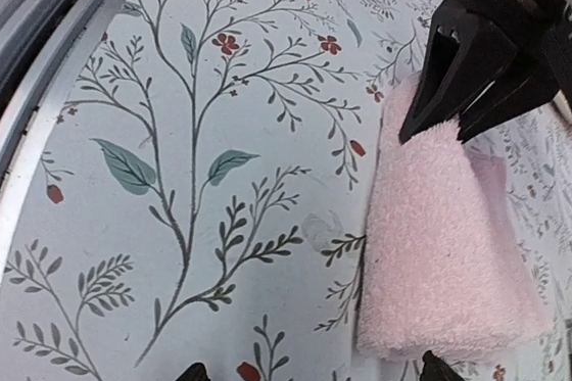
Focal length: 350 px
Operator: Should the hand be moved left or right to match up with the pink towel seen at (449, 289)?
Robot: right
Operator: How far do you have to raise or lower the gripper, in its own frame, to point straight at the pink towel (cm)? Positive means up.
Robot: +0.8
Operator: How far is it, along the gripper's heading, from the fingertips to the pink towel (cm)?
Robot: 3.0
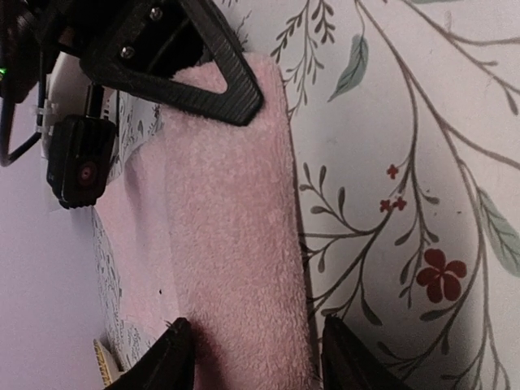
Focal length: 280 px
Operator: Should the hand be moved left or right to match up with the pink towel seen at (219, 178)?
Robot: left
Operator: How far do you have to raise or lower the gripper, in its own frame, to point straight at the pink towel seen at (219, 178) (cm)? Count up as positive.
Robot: +4.6
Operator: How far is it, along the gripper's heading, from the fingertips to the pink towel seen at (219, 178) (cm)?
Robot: 3.5
